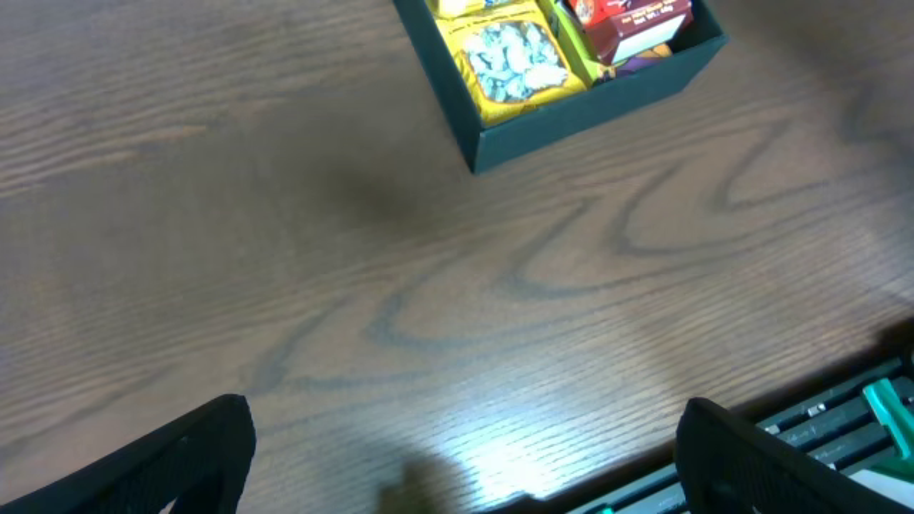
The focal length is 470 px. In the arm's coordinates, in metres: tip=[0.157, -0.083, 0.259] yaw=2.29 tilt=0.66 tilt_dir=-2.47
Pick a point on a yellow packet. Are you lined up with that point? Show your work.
Yellow packet: at (511, 63)
Where the gripper would land if lowered straight down: (446, 371)
Error right in the picture ≈ 0.048 m
Error up in the picture ≈ 0.241 m
Picture right, in the arm's axes = (cos(yaw), sin(yaw)) = (cos(2.29), sin(2.29)) = (-0.659, 0.752)
Picture up, in the arm's axes = (-sin(yaw), cos(yaw)) = (-0.752, -0.659)
Move = error right × picture right + error up × picture up = 0.048 × (-0.659, 0.752) + 0.241 × (-0.752, -0.659) = (-0.213, -0.123) m
Goal = tip + move = (0.157, -0.083) + (-0.213, -0.123) = (-0.056, -0.206) m
Distance to move = √((-0.213)² + (-0.123)²) = 0.246 m
Lined up (within 0.02 m)? 0.246 ≥ 0.02, so no
